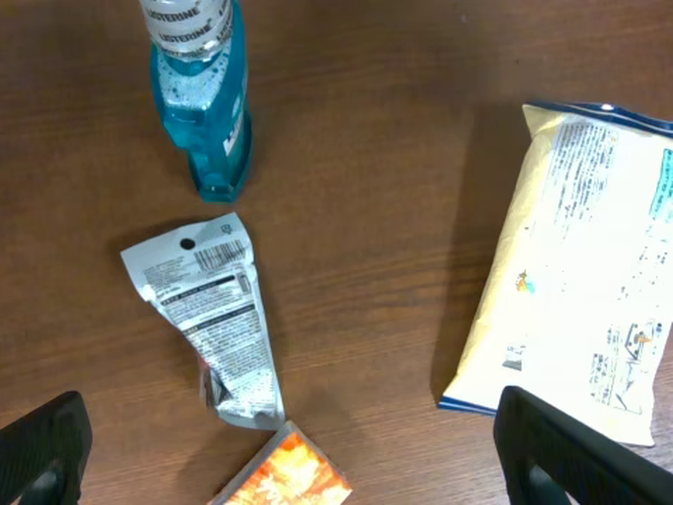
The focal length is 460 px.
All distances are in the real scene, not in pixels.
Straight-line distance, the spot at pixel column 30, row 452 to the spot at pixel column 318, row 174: 27 cm.
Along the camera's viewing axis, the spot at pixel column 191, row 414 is 28 cm out.
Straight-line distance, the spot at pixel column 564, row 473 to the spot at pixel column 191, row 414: 25 cm.
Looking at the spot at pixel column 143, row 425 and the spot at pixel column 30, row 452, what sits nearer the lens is the spot at pixel column 30, row 452.
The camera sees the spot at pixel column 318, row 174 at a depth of 32 cm.
